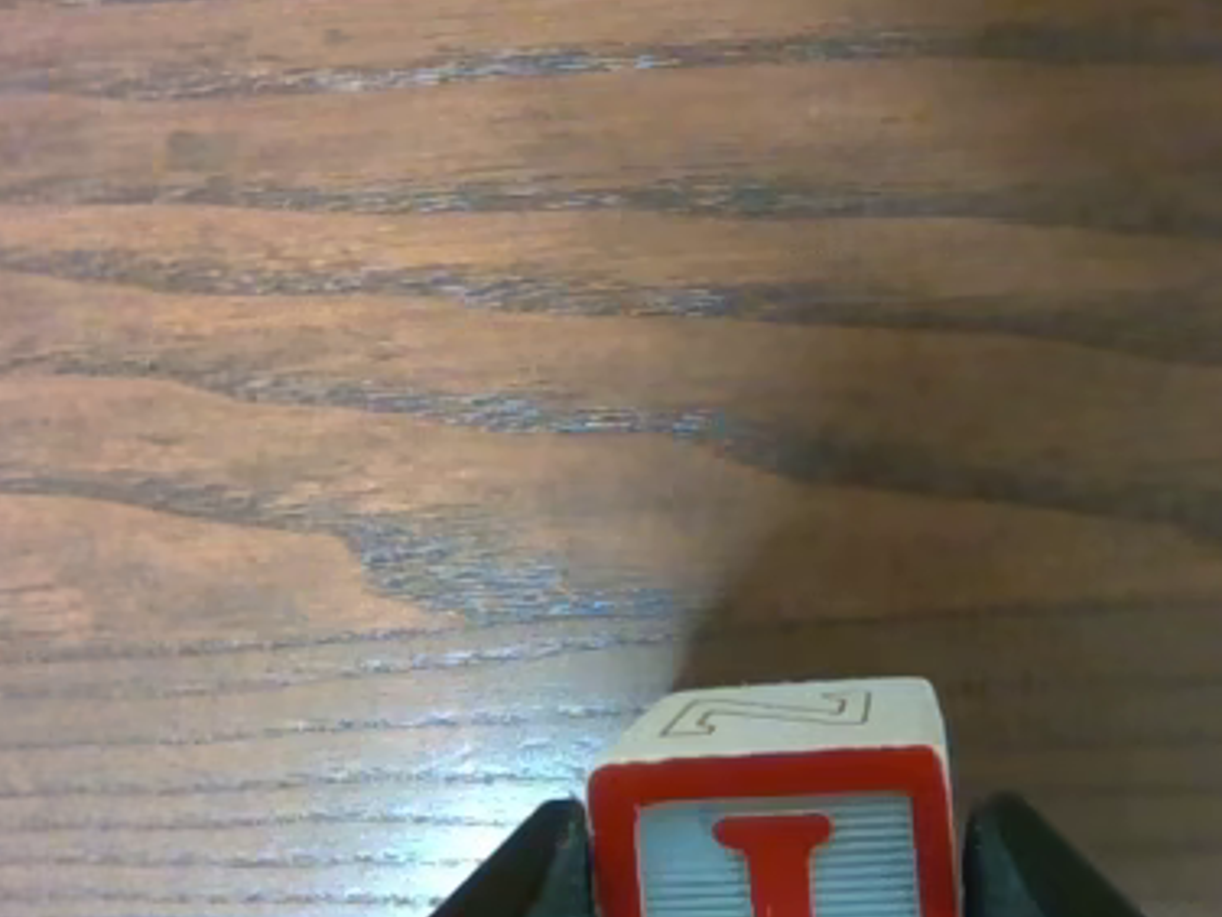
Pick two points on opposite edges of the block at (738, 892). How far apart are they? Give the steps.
Actual size ≈ 2.7 cm
Opposite edges: (600, 903), (953, 877)
Size in the image = √((953 − 600)² + (903 − 877)²) = 354 px
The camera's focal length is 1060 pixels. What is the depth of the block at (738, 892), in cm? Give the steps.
Depth = focal length × actual size ÷ size in the image = 1060 × 2.7 ÷ 354 = 8.1 cm
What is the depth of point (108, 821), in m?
0.125
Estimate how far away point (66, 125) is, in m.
0.127
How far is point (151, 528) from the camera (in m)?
0.125
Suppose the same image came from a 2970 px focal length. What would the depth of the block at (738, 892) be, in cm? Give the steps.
Depth = focal length × actual size ÷ size in the image = 2970 × 2.7 ÷ 354 = 22.7 cm
